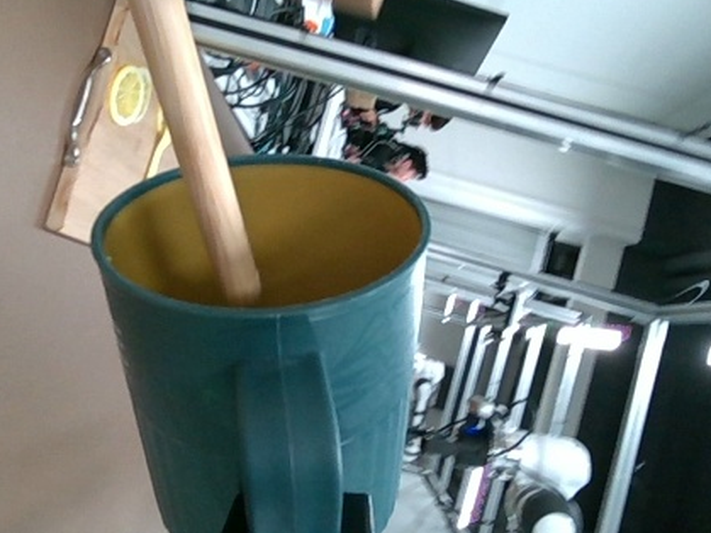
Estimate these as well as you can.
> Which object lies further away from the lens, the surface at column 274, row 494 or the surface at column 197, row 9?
the surface at column 197, row 9
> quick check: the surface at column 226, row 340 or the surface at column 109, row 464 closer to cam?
the surface at column 226, row 340
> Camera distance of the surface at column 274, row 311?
131 millimeters
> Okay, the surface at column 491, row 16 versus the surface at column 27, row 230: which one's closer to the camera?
the surface at column 27, row 230
